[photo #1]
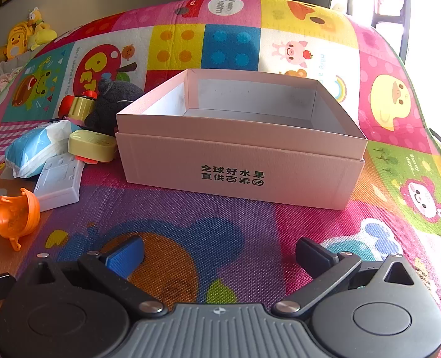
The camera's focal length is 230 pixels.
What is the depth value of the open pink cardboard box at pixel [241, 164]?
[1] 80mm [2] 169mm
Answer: [2]
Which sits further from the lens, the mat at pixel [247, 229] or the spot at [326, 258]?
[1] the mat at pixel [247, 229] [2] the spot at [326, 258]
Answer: [1]
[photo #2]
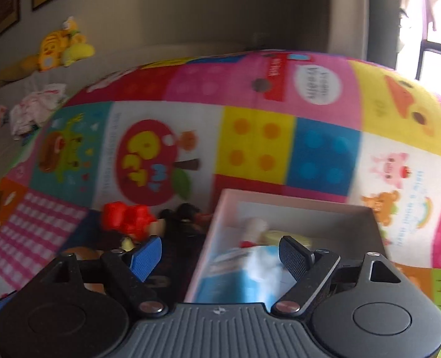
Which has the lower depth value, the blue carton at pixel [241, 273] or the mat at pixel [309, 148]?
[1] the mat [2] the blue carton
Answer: [2]
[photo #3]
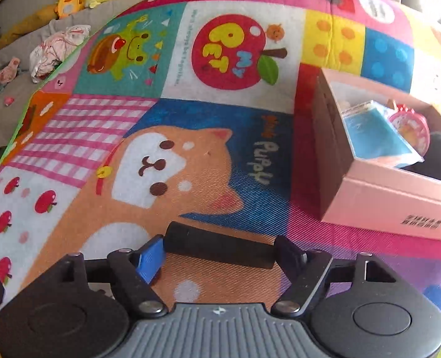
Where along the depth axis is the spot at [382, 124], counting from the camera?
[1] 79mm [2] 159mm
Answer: [2]
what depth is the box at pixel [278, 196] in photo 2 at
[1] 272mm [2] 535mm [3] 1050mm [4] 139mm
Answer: [1]
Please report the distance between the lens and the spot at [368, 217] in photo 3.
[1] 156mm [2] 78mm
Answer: [1]
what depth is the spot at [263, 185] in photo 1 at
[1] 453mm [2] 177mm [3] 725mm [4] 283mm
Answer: [2]
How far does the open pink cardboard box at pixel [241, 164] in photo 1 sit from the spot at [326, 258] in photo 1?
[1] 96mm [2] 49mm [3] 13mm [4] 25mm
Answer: [1]
